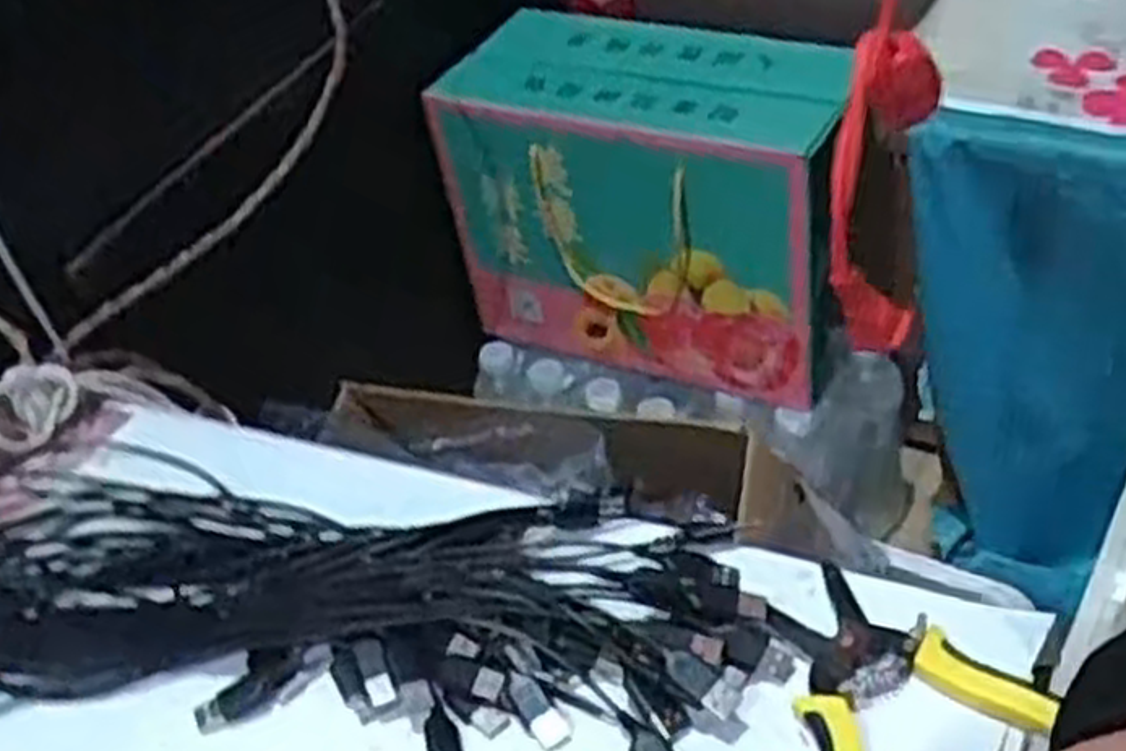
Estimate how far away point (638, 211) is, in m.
1.008
